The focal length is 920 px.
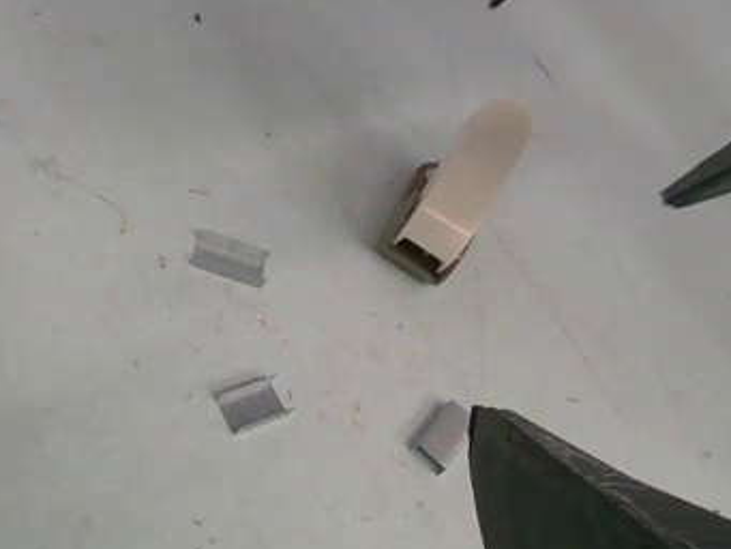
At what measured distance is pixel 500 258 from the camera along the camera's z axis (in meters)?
0.40

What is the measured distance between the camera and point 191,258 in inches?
12.48

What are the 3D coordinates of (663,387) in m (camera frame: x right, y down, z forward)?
(0.120, 0.047, 0.402)

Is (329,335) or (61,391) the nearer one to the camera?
(61,391)

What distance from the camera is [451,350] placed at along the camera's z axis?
0.35 metres

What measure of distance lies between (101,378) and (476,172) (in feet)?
0.52

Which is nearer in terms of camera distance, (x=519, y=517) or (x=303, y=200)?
(x=519, y=517)

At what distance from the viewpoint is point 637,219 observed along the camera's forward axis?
461 mm

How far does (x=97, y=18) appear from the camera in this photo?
36.1 cm

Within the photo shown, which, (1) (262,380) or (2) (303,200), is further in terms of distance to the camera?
(2) (303,200)

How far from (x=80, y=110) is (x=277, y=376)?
0.403 feet

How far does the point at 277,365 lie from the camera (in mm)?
309

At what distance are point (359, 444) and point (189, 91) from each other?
0.16m

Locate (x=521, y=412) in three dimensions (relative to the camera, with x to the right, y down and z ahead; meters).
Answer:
(0.056, 0.052, 0.353)

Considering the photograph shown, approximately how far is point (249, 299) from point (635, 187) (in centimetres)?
23.4

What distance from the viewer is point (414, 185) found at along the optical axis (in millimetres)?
383

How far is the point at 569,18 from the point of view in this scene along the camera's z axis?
1.770 ft

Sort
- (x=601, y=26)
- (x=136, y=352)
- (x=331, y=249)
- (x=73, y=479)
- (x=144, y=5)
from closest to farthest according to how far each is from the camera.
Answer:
(x=73, y=479), (x=136, y=352), (x=331, y=249), (x=144, y=5), (x=601, y=26)

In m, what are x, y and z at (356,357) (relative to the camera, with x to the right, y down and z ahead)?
(-0.004, 0.029, 0.329)

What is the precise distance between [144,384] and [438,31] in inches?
10.48

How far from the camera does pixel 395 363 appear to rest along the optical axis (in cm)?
33.6

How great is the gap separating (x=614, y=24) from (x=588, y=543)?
496 millimetres

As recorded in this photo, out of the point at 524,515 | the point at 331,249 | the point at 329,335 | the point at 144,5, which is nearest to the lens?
the point at 524,515
